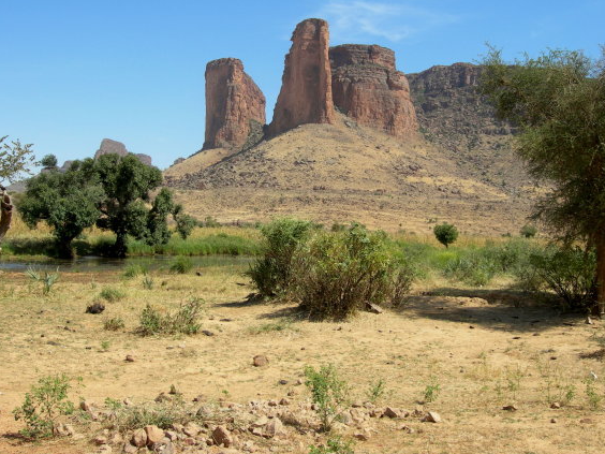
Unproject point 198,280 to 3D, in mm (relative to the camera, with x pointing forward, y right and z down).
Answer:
(18581, -3279, 1698)

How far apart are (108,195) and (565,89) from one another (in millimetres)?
26967

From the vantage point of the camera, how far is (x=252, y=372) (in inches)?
296

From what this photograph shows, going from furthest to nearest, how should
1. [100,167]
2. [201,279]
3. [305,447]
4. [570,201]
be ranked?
[100,167], [201,279], [570,201], [305,447]

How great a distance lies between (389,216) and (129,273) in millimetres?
42344

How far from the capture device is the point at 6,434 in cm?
486

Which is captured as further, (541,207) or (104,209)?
(104,209)

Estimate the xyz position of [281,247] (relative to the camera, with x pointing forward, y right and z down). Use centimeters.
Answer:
(1312, -47, 46)

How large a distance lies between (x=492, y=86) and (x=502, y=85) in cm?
27

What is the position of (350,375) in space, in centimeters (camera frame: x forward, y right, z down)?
(737, 60, 185)

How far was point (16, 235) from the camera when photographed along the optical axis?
3398 cm

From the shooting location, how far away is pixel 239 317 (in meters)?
11.5

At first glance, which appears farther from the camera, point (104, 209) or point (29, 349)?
point (104, 209)

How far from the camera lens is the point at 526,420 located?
18.3 feet

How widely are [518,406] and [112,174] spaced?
30144 millimetres

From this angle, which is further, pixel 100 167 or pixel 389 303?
pixel 100 167

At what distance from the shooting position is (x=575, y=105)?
1130cm

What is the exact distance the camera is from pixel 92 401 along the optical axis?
19.5 feet

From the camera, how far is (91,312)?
11342mm

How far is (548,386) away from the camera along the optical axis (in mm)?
6411

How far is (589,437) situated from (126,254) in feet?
98.5

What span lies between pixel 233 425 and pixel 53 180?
3181 centimetres

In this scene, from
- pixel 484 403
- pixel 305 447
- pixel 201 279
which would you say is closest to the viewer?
pixel 305 447
